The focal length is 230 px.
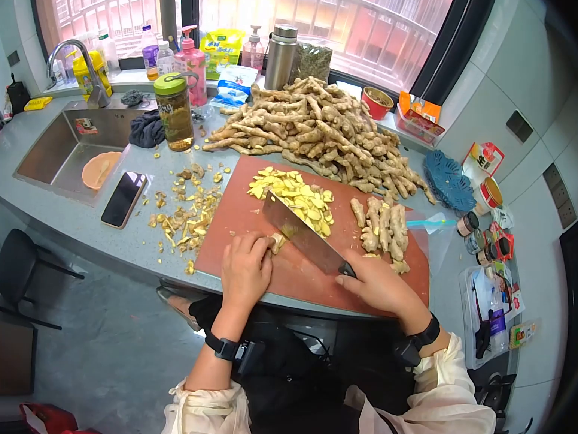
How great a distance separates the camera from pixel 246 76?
0.639 meters

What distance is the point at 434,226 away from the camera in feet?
1.879

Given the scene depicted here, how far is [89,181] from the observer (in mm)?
607

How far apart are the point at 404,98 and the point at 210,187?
29.77 inches

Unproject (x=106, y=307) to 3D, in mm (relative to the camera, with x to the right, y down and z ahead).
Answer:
(-1033, 538, 934)

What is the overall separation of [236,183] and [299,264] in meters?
0.225

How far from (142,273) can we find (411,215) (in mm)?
1275

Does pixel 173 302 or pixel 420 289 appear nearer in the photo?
pixel 420 289

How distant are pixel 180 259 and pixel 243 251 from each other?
5.59 inches

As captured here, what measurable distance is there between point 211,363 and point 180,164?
45.4cm

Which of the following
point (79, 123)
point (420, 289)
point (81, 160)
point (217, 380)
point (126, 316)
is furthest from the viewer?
point (126, 316)

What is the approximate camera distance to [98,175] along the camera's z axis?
0.630m

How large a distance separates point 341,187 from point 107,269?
4.335ft

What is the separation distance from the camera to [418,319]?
292 mm

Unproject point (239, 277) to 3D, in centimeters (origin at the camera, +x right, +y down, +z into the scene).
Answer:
(-8.1, 10.1, 36.6)

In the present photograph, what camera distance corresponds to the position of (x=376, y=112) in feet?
2.263

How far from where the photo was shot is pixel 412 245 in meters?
0.520

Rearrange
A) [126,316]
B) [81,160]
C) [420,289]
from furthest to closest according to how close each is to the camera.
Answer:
1. [126,316]
2. [81,160]
3. [420,289]

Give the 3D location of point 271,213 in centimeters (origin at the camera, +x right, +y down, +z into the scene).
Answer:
(-3.3, -0.6, 42.9)

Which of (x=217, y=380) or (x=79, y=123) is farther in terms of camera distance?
(x=79, y=123)

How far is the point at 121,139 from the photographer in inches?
28.57

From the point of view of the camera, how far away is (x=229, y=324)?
34.3cm

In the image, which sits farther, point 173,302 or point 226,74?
point 173,302
